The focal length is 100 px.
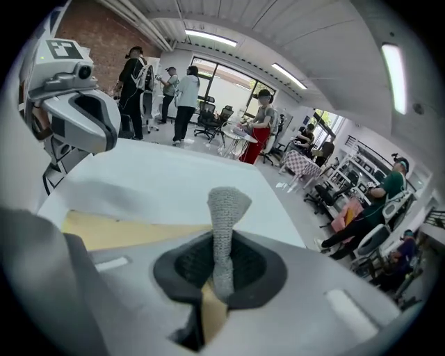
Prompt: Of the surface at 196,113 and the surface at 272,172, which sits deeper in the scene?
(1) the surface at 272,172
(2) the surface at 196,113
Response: 2

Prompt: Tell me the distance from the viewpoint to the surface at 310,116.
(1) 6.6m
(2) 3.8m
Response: 2

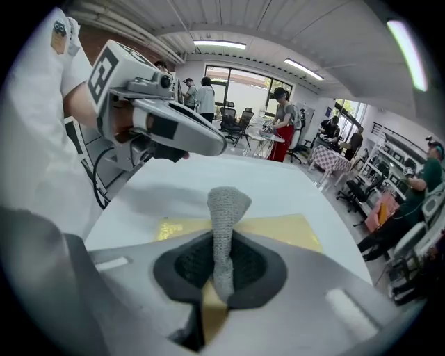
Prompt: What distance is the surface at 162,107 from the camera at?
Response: 0.1m

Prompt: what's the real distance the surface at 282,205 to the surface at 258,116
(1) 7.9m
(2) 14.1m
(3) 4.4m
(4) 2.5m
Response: 3

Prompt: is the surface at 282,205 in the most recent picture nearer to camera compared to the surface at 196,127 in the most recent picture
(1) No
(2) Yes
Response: 1

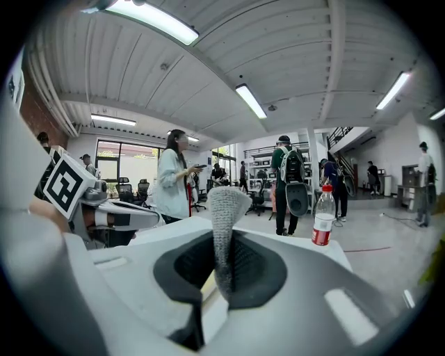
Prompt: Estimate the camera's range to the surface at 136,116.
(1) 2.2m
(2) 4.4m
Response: 1

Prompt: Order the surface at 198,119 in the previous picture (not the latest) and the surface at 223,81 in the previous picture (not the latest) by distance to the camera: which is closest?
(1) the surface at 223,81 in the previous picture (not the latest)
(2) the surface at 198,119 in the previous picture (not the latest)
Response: 2

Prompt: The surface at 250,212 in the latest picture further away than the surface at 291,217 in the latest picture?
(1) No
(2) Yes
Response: 2

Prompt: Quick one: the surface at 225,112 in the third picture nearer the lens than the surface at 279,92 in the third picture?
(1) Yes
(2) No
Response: 2

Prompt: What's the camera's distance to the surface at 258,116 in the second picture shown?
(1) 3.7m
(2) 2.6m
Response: 1

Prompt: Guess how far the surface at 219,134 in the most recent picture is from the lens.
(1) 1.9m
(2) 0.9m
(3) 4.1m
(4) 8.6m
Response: 3

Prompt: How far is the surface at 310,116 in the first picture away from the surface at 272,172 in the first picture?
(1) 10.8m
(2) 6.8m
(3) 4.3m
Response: 3

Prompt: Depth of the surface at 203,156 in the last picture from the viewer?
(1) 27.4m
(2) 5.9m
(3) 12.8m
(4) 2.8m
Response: 2

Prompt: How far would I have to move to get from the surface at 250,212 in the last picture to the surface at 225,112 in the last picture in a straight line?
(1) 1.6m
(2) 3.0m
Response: 2

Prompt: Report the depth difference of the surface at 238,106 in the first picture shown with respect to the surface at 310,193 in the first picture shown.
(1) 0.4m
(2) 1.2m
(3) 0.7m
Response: 2

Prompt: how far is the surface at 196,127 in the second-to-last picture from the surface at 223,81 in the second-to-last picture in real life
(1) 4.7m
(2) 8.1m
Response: 1

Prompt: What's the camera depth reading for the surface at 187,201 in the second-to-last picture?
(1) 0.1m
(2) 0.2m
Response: 2

